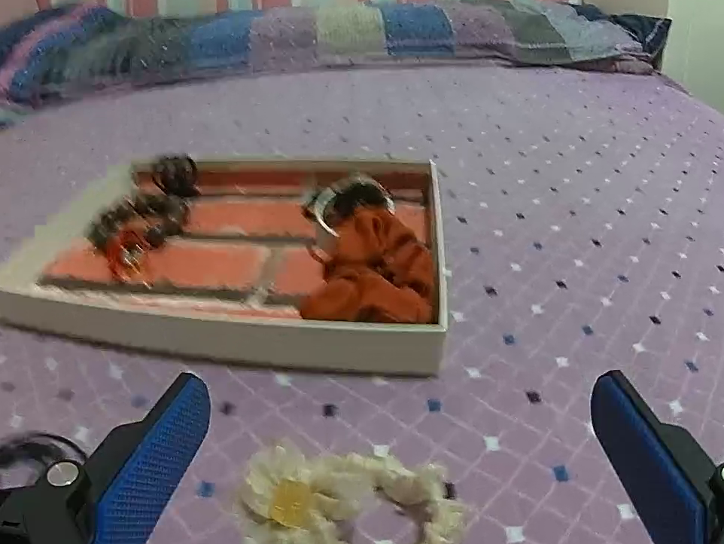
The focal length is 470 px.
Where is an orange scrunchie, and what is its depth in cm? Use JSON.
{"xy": [377, 285], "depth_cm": 25.3}
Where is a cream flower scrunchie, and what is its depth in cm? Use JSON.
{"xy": [293, 499], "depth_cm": 15.4}
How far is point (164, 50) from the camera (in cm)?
100.6
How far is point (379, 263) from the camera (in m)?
0.29
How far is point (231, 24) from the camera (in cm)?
103.9
